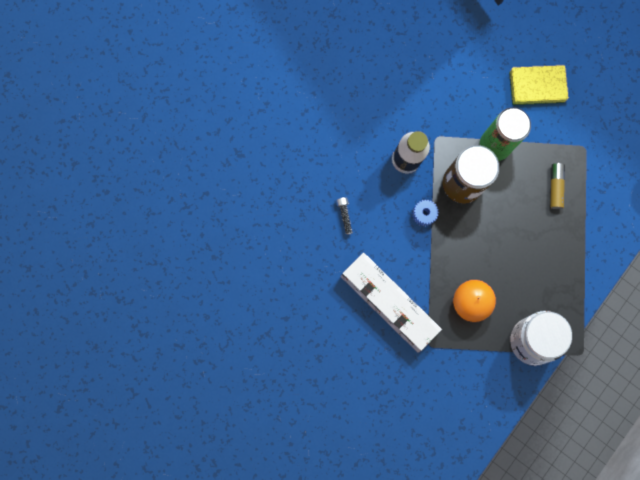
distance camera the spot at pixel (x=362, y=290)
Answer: 202 centimetres
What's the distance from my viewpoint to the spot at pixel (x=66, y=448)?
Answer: 198 centimetres
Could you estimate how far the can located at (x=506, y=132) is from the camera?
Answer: 198 centimetres
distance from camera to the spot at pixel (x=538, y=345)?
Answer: 197 centimetres
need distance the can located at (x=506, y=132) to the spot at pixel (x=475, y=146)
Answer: 5 centimetres
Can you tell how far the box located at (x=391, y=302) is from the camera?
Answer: 202 centimetres
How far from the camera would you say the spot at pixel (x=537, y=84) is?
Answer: 212 centimetres
